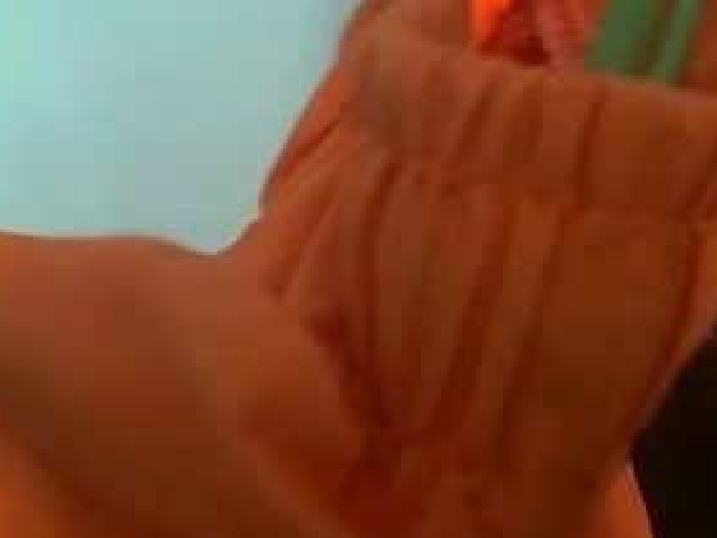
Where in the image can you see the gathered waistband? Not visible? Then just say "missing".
column 585, row 253
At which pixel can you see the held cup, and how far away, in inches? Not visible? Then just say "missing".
missing
